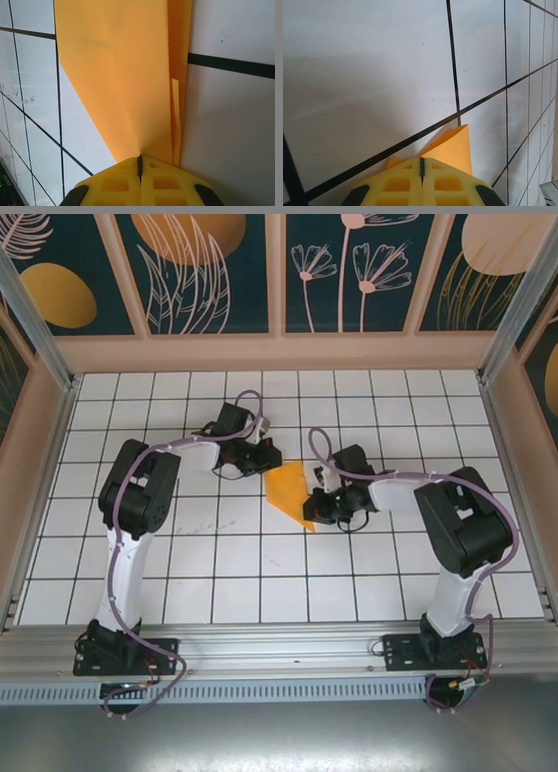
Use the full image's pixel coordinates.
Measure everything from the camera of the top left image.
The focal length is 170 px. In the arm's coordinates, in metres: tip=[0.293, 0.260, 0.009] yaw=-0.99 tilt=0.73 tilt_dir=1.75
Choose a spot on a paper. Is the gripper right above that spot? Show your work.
Paper: pixel (125, 85)
Where the gripper would land: (144, 165)
Error right in the image: about -0.006 m
Error up in the image: about 0.045 m
Image right, in the arm's axes = (cos(yaw), sin(yaw)) = (cos(-0.99), sin(-0.99)) = (0.549, -0.836)
Image up, in the arm's axes = (-sin(yaw), cos(yaw)) = (0.836, 0.549)
Move = error right * image right + error up * image up = -0.006 * (0.549, -0.836) + 0.045 * (0.836, 0.549) = (0.034, 0.030) m
Target = tip + move = (0.293, 0.260) + (0.034, 0.030) = (0.327, 0.290) m
Length of the move = sqrt(0.034^2 + 0.030^2) = 0.045 m
Lined up (within 0.02 m)? 0.045 >= 0.02, so no
